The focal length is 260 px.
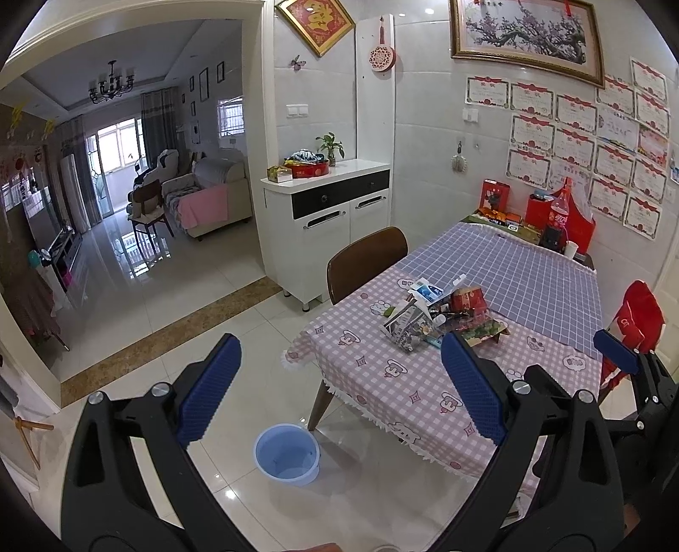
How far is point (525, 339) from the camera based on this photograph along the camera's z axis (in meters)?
0.595

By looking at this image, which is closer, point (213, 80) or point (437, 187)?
point (437, 187)

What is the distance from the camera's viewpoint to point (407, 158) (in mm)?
1770

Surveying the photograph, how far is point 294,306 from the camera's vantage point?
1847 mm

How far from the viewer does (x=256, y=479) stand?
812 mm

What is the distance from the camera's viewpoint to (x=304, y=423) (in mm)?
1092

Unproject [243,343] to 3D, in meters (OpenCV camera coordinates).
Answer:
(-0.619, 0.512, 1.532)

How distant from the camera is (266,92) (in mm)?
1291

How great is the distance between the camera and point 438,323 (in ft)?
2.081

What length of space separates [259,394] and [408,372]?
99.6cm

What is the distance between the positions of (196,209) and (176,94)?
421.1 centimetres

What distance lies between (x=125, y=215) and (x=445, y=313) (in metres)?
5.960

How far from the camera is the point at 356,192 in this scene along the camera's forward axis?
5.623 ft

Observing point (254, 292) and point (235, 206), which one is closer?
point (254, 292)

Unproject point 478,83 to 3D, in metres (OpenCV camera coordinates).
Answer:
(0.831, -1.083, 1.156)

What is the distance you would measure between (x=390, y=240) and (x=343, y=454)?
3.167 feet

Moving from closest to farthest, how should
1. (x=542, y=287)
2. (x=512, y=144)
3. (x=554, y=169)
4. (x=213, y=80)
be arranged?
(x=542, y=287) → (x=554, y=169) → (x=512, y=144) → (x=213, y=80)

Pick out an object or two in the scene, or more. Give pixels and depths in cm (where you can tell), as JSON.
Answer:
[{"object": "white cabinet", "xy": [327, 212], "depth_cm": 158.5}, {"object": "light blue bucket", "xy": [287, 454], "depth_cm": 90.9}, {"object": "cola bottle", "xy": [559, 210], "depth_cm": 89.7}, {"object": "table", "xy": [382, 382], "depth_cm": 53.6}, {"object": "red-covered chair", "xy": [635, 323]}, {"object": "brown chair", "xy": [367, 263], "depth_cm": 93.4}]
